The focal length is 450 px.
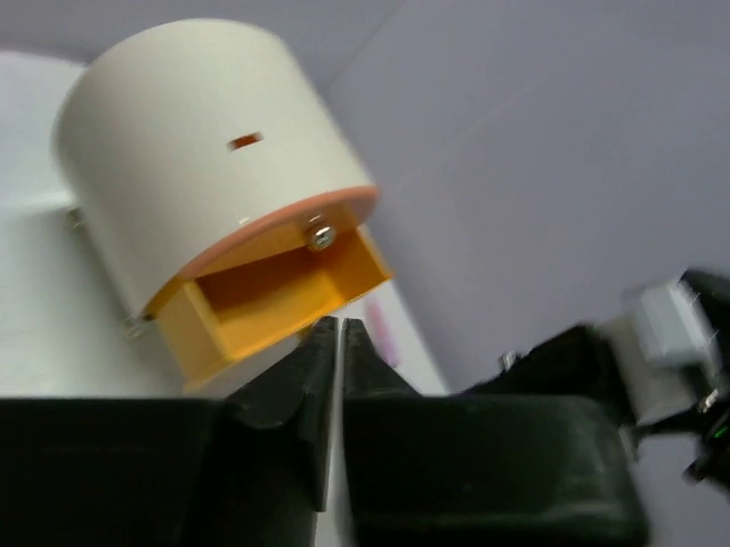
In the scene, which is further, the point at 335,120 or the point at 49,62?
the point at 335,120

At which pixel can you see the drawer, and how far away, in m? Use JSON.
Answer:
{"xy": [262, 302], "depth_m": 0.449}

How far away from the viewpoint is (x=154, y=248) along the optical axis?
305 mm

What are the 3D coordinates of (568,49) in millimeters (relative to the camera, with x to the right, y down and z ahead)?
(280, -302, 585)

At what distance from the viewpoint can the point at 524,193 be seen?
0.65m

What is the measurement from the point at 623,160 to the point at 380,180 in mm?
375

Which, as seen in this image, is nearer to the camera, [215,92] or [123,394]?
[215,92]

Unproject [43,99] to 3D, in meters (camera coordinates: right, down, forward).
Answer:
(-0.350, -0.200, 0.496)

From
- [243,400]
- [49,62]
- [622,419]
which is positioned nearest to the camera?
[243,400]

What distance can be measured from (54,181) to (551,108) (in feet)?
2.02

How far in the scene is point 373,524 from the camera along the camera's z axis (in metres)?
0.03

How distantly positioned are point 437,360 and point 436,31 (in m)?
0.53

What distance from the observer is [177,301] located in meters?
0.32

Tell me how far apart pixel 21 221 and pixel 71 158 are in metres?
0.16

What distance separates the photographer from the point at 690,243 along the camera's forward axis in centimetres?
54.4

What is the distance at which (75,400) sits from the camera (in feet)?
0.11

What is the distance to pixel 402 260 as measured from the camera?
2.614ft

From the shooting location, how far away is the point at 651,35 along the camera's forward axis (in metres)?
0.53
